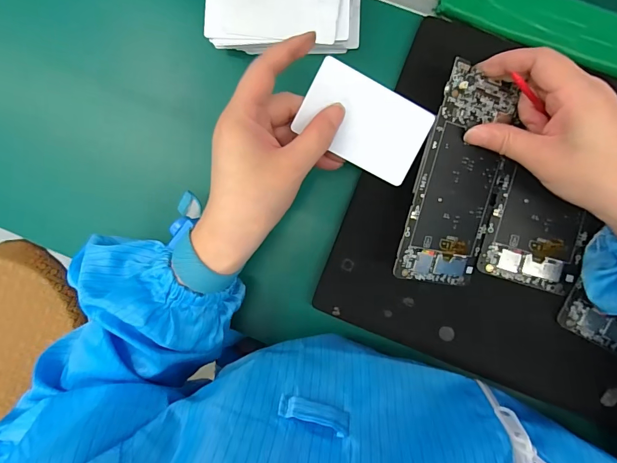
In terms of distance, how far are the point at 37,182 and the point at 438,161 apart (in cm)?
46.9

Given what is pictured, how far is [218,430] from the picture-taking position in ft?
0.70

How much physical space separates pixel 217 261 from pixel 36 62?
15.26 inches

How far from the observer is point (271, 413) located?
0.728 feet

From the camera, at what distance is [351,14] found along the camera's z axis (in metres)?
0.29

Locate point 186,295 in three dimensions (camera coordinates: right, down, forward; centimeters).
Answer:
(-7.7, 3.9, 24.8)

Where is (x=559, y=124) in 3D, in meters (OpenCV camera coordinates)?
(0.156, -0.068, 0.247)

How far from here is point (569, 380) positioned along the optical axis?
0.32 meters

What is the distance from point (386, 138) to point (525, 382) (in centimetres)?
22.2

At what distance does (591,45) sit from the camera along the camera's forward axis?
0.30 metres

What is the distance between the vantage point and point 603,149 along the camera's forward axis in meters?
0.24

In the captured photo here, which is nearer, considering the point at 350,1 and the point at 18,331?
the point at 350,1

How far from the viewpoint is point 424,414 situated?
24.5 cm

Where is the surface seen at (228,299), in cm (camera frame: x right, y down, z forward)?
(-5.7, 4.7, 28.1)

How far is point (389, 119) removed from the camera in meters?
0.27

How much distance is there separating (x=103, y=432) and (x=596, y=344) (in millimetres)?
342

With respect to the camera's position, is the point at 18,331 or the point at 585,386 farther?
the point at 18,331

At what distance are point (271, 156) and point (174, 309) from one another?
11.4cm

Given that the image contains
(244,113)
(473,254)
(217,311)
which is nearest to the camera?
(244,113)

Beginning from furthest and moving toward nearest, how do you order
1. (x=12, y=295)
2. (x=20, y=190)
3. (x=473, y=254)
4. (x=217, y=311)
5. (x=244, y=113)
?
(x=12, y=295)
(x=20, y=190)
(x=473, y=254)
(x=217, y=311)
(x=244, y=113)

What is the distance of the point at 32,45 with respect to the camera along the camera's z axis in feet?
1.37

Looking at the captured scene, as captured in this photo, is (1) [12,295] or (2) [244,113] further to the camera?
(1) [12,295]

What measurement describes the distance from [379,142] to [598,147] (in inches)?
5.06
